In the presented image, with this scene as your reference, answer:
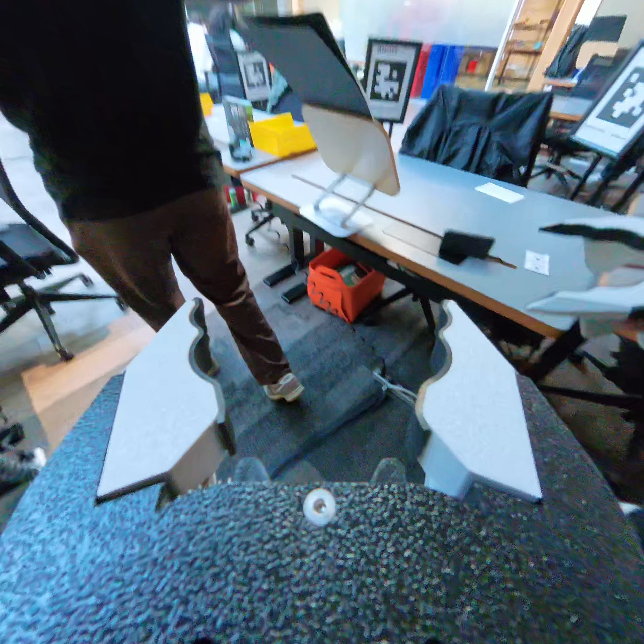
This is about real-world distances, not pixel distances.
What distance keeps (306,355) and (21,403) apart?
4.225ft

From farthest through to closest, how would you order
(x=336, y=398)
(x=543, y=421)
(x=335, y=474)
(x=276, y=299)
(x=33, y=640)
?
(x=276, y=299) > (x=336, y=398) > (x=335, y=474) > (x=543, y=421) > (x=33, y=640)

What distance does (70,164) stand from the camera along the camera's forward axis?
0.51 m

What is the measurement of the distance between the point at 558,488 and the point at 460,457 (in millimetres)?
19

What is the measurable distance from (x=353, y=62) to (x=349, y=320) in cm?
565.9

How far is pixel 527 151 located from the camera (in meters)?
1.14

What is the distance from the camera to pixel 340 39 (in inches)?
165.64

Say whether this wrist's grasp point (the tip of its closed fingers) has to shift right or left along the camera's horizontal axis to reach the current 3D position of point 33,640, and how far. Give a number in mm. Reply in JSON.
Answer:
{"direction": "left", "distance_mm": 42}

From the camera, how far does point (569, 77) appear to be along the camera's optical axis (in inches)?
125.45

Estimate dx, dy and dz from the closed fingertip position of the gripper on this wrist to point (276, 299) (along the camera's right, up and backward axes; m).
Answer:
(-0.287, 0.126, -1.543)

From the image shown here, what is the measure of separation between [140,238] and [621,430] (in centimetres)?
189.4

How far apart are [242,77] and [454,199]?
2.06 metres

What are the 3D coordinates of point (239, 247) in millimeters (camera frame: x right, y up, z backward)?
(-629, 573, -2073)

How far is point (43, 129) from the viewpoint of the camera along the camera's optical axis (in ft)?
1.53

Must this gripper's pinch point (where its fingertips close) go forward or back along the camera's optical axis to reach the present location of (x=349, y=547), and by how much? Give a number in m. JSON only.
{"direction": "back", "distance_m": 0.108}

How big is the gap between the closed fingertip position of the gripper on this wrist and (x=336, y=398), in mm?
1160

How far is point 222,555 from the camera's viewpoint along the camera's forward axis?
1.74 inches

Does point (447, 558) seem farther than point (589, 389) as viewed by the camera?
No

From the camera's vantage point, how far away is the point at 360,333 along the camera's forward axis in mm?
1514

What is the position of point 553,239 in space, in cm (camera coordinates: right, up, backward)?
(71.1, 25.3, -83.0)

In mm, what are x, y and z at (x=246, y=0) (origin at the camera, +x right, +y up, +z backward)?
(-138, 584, -491)

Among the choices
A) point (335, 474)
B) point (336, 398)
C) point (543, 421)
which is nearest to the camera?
point (543, 421)

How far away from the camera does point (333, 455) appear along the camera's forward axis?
1083 mm

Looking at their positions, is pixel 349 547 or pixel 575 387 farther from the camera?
pixel 575 387

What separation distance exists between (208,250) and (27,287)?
1326 millimetres

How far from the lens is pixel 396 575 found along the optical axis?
42 millimetres
